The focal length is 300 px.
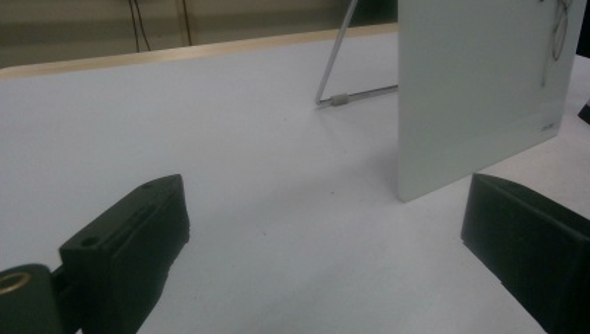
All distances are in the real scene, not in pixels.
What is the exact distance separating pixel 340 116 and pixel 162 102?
20.0cm

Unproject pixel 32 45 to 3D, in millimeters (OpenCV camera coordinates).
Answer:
(-958, -445, 1095)

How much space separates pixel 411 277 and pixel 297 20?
176.4 cm

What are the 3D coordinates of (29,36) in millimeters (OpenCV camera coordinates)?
(-960, -472, 1087)

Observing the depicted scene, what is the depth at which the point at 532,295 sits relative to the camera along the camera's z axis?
6.9 cm

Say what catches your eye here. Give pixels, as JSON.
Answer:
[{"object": "thin wire stand", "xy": [341, 98]}]

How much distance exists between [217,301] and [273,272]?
0.03 metres

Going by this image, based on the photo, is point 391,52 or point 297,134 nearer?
point 297,134

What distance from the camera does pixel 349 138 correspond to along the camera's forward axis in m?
0.28

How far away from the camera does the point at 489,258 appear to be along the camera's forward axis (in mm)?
82

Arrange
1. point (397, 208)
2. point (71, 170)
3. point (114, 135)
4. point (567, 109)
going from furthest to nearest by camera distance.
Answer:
point (567, 109) > point (114, 135) > point (71, 170) > point (397, 208)

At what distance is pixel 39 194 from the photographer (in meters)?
0.22

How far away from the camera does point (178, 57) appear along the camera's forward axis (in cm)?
47.7

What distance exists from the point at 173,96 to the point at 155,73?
0.281 ft

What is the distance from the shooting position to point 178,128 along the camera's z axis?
29.5 centimetres

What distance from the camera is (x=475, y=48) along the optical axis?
20.5 cm

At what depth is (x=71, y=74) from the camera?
38.9 cm

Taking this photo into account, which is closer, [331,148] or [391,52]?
[331,148]
